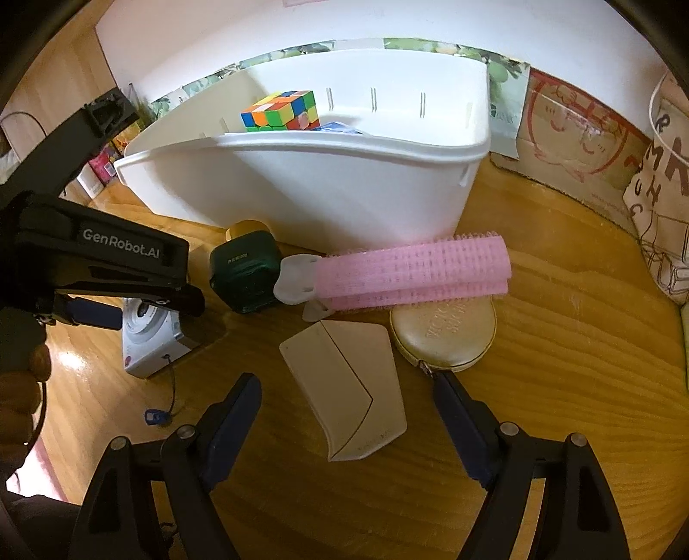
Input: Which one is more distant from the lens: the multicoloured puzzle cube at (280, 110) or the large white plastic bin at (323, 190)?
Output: the multicoloured puzzle cube
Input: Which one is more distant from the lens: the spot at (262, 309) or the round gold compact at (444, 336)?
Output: the spot at (262, 309)
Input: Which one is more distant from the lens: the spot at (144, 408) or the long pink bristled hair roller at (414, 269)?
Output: the spot at (144, 408)
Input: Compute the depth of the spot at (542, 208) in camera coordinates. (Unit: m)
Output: 0.164 m
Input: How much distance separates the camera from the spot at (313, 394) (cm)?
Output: 10.1 cm
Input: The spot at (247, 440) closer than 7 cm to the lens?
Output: no
